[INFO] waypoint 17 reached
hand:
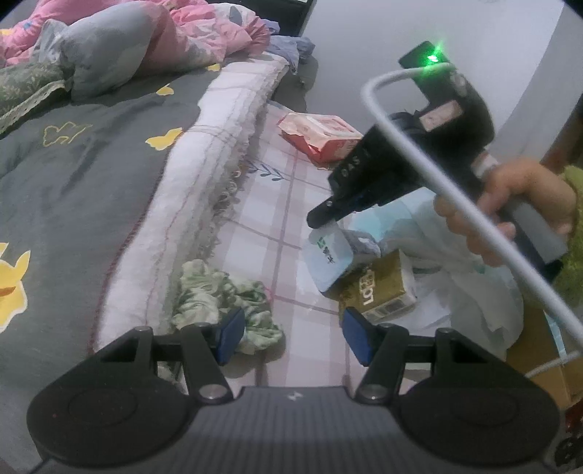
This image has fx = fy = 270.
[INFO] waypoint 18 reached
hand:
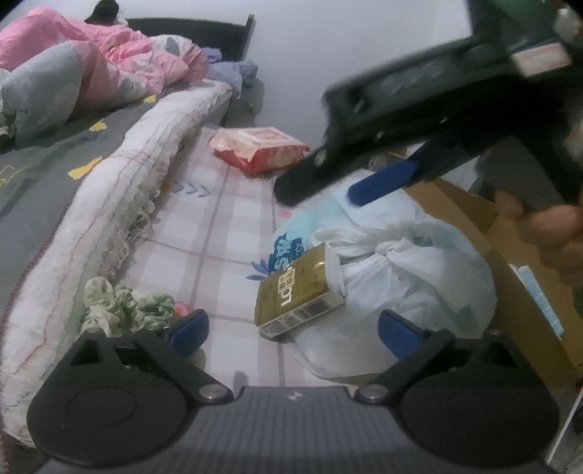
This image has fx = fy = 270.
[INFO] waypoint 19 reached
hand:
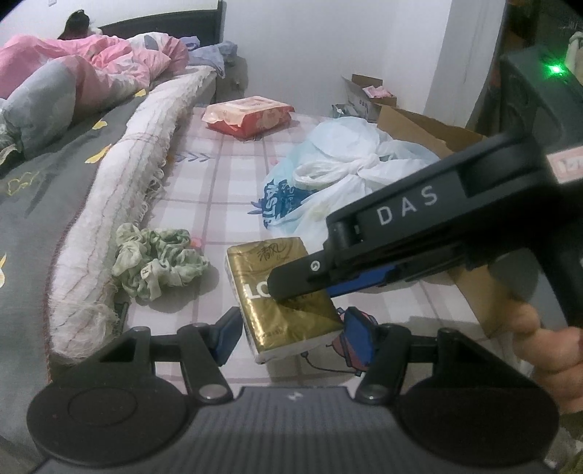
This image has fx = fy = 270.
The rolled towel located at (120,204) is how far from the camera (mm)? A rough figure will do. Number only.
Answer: 233
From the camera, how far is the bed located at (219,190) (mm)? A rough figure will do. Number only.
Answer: 342
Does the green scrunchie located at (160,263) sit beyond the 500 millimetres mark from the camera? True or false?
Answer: False.
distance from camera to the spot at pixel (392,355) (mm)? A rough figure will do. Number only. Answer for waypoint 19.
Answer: 77
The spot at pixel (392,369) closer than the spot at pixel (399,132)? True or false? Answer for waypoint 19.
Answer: True.
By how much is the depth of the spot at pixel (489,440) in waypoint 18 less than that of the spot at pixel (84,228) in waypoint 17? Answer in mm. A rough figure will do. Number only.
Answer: 114
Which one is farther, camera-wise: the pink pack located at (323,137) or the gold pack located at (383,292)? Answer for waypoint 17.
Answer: pink pack
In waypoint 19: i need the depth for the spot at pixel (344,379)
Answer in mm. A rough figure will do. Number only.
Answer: 185
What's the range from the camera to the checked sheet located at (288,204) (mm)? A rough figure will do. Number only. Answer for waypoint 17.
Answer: 351
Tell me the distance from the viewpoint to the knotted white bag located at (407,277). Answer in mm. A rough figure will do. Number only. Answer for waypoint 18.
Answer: 199
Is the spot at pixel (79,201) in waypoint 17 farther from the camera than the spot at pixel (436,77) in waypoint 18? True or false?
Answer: True.
